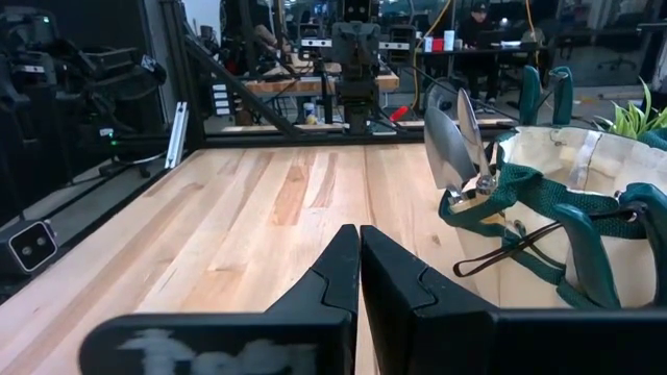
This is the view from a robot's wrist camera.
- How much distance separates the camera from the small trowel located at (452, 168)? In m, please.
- 0.264 metres
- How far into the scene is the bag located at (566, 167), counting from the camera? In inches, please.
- 12.3 inches
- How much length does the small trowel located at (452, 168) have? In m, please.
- 0.073 metres
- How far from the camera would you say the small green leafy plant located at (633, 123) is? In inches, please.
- 11.6 inches
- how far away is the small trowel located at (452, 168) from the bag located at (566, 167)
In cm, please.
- 13.3 centimetres
